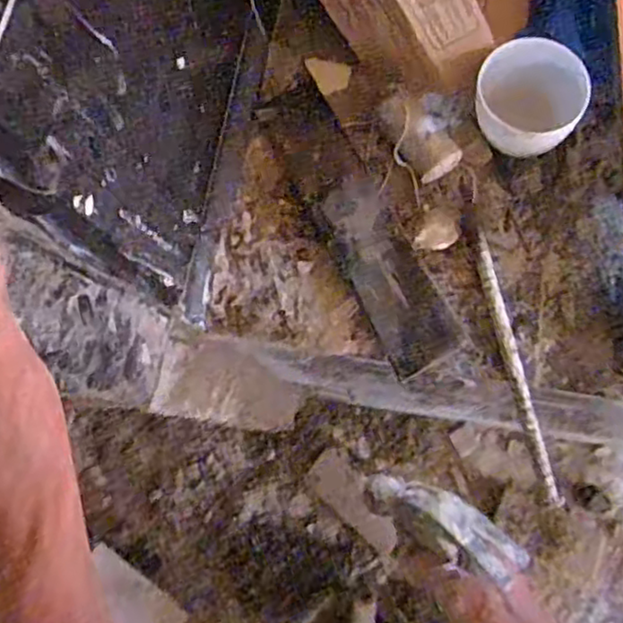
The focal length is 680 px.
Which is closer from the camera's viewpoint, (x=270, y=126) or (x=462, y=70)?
(x=462, y=70)

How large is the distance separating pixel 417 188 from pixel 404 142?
1.82 inches

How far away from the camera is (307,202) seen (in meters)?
0.645

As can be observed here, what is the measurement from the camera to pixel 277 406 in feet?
4.478

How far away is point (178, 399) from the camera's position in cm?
67.1

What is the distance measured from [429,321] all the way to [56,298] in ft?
1.115

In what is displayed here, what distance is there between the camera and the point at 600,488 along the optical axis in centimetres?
131.4

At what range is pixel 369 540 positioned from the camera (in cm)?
134.3

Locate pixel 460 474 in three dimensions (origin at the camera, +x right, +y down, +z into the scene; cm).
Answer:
(27.6, 28.9, 131.5)

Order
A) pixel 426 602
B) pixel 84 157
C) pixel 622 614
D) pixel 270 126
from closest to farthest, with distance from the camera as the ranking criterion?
pixel 84 157
pixel 270 126
pixel 426 602
pixel 622 614

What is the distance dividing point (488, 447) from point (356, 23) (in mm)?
914

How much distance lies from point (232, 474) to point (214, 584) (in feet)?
0.624

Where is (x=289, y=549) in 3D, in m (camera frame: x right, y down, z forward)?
(-0.039, 0.423, 1.351)

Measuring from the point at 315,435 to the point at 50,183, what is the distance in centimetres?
108.5

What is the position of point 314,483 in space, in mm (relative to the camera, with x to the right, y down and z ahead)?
(8, 314, 1368)

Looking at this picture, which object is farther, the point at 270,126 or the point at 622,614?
the point at 622,614

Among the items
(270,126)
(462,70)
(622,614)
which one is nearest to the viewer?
(462,70)

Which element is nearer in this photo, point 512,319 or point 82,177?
point 82,177

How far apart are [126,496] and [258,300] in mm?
908

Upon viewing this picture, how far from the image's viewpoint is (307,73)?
0.667m

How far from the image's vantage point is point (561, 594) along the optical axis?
1.279 metres

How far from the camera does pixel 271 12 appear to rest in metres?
0.653

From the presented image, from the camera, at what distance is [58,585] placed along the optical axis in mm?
307
